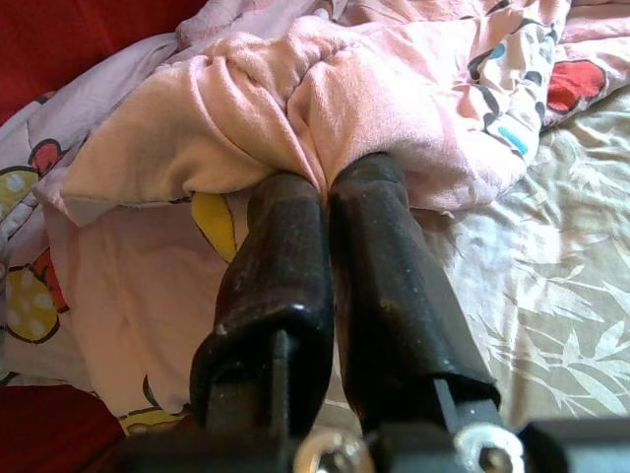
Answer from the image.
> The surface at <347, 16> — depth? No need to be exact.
Roughly 44cm
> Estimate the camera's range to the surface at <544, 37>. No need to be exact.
Roughly 37cm
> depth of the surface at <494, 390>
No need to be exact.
Roughly 7cm
